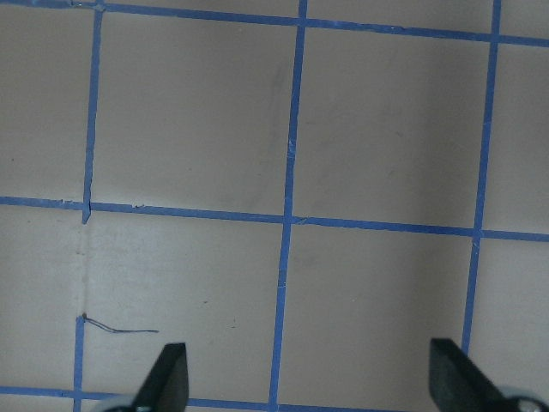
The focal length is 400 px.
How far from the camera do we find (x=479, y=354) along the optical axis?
508mm

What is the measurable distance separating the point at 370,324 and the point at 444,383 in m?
0.388

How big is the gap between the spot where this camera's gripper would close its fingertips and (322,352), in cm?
37.0

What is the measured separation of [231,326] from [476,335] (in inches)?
12.27

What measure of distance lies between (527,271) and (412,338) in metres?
0.169

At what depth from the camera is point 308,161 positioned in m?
0.490

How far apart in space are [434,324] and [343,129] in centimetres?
27.1

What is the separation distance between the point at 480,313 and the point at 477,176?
0.571ft

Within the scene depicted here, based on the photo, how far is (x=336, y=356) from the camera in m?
0.505

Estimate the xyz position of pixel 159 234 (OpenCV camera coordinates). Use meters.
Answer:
(-0.144, 0.035, 0.492)

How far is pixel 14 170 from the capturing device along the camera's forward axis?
0.485 m

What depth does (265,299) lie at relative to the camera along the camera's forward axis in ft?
1.638

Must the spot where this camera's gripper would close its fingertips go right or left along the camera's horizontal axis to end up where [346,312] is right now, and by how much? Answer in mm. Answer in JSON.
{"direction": "right", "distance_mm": 76}

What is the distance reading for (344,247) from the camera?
0.497 m

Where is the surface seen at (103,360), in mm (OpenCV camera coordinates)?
(-217, 194, 501)

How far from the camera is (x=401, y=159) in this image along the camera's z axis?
492 millimetres

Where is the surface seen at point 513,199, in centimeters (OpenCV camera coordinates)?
(29.6, -0.8, 49.7)

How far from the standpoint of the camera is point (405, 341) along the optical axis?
0.505 meters

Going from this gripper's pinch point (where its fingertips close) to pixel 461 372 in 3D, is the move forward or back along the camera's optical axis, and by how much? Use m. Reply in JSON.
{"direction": "back", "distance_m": 0.041}

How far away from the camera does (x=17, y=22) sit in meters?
0.473

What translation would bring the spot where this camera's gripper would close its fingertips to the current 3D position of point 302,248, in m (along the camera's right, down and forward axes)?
(0.021, -0.005, 0.336)

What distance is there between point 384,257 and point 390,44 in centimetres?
26.1
